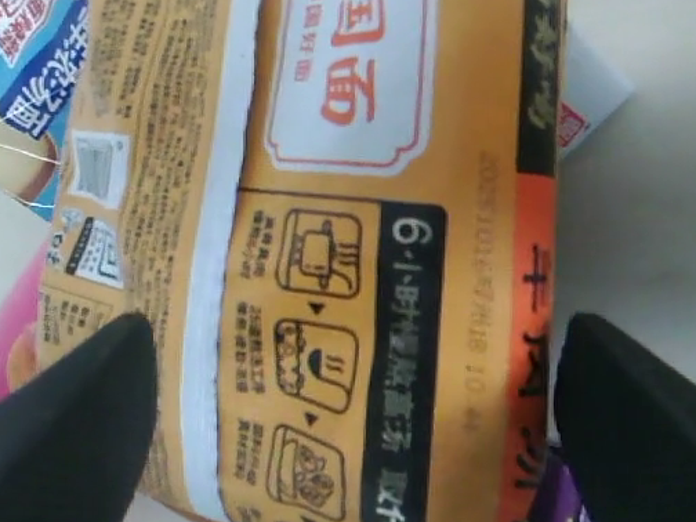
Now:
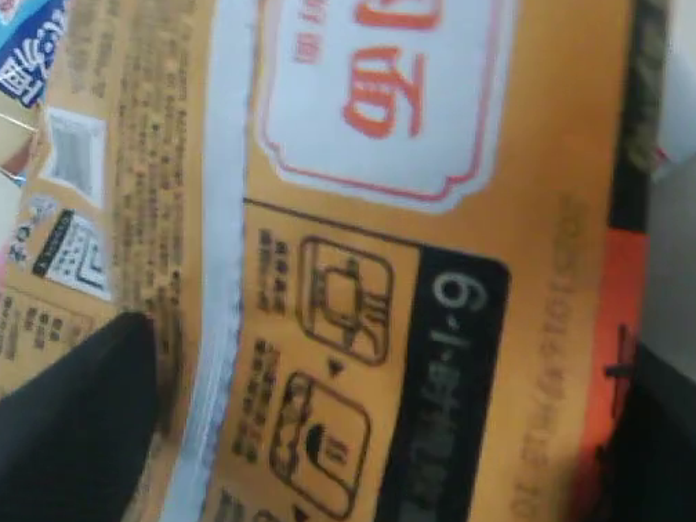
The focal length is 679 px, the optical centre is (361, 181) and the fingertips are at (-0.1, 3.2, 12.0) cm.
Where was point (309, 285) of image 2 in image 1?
[289, 248]
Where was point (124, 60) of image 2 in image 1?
[153, 88]
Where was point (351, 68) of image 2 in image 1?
[328, 77]
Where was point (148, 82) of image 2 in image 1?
[176, 105]
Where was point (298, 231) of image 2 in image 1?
[285, 206]
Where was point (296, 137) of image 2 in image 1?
[290, 135]
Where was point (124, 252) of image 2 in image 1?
[135, 242]
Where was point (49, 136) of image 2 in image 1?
[74, 156]
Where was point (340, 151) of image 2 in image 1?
[319, 140]
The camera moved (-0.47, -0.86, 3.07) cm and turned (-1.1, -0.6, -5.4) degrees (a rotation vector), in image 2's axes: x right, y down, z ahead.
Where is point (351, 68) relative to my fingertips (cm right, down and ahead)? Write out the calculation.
In image 1: (328, 77)
Lens distortion: small
Without the rotation = (328, 77) rotated by (1.1, 0.6, 5.4) degrees = (346, 61)
Disparity in y = 61 − 68 = -7 px, too small to triangulate
Depth by eye ≈ 10.3 cm
Right of the camera = (x − centre x) × depth ÷ focal length = (351 − 361) × 10.3 ÷ 679 = -0.2 cm
Down from the camera = (y − centre y) × depth ÷ focal length = (68 − 181) × 10.3 ÷ 679 = -1.7 cm
From the fingertips = (right, down, depth) − fingertips = (-0.2, -1.7, 10.3) − (-0.1, 3.2, 12.0) = (-0.1, -4.9, -1.7) cm
Between the fingers? no
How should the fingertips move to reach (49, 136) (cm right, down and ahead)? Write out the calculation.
In image 1: (74, 156)
Lens distortion: small
Without the rotation = (74, 156) rotated by (1.1, 0.6, 5.4) degrees = (86, 117)
Disparity in x = 86 − 49 = 37 px
Pixels from centre = 86 − 361 = -275 px
Depth = (focal length × move right − pixels from centre × move ahead) ÷ disparity = (679 × (-0.47) − (-275) × 3.07) ÷ 37 = (-319.13 − (-844.25)) ÷ 37 = 525.12 ÷ 37 = 14.2 cm
Right of the camera = (x − centre x) × depth ÷ focal length = (49 − 361) × 14.2 ÷ 679 = -6.5 cm
Down from the camera = (y − centre y) × depth ÷ focal length = (136 − 181) × 14.2 ÷ 679 = -0.9 cm
From the fingertips = (right, down, depth) − fingertips = (-6.5, -0.9, 14.2) − (-0.1, 3.2, 12.0) = (-6.4, -4.1, 2.2) cm
Between the fingers? no
